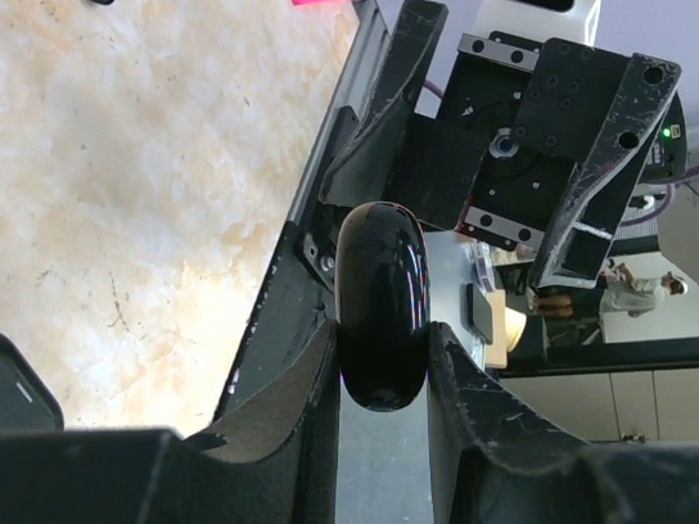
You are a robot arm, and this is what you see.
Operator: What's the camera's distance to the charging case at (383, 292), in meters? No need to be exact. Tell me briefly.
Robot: In this image, the depth of the charging case at (383, 292) is roughly 0.13 meters.
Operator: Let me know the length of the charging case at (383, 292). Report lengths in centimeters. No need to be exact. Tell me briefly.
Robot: Measured end to end, the charging case at (383, 292) is approximately 5 centimeters.
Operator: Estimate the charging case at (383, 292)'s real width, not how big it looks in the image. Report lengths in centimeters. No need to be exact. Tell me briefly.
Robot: The estimated width of the charging case at (383, 292) is 2 centimeters.
